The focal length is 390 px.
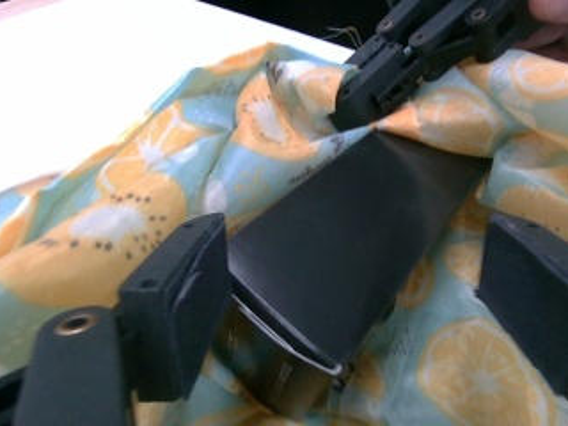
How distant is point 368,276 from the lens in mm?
117

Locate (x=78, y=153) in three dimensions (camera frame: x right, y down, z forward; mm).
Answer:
(-114, -33, 223)

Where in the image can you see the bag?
(118, 205)

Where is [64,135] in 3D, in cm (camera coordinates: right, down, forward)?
(-12.7, -4.5, 23.3)

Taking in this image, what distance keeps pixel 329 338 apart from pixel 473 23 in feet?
0.40

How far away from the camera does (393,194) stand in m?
0.14

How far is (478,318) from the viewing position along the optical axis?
0.15m

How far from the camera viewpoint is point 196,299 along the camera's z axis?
0.237 ft

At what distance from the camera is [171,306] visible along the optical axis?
64mm

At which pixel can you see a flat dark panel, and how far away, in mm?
[357,240], 125 mm

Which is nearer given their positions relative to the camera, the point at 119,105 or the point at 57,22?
the point at 119,105

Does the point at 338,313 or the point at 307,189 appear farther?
the point at 307,189

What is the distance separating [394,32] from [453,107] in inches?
1.71

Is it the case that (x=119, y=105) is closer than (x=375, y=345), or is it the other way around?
(x=375, y=345)

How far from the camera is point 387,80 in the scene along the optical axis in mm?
158

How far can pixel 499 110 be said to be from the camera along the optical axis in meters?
0.14

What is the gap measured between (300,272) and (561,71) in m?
0.12

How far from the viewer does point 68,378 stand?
0.167 feet

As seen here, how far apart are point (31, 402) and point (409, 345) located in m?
0.13
